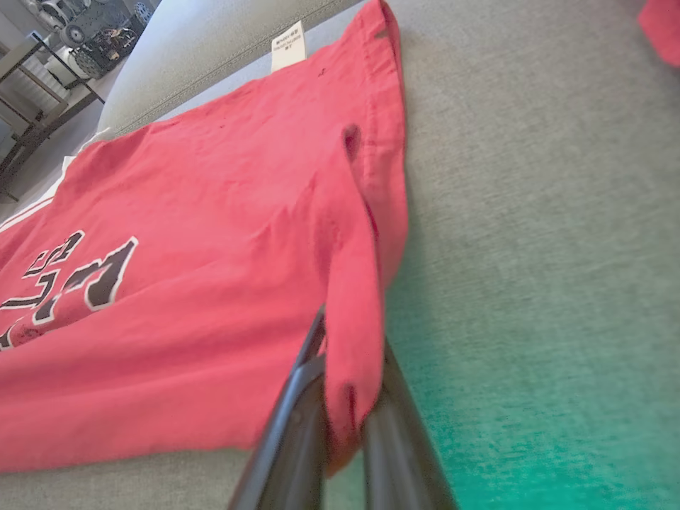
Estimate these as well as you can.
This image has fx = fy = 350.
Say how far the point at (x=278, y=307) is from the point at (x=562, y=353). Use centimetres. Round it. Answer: 9 centimeters
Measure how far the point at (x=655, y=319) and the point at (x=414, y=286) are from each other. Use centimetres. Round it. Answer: 6 centimeters
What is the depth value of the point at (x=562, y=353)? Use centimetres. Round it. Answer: 9 centimeters
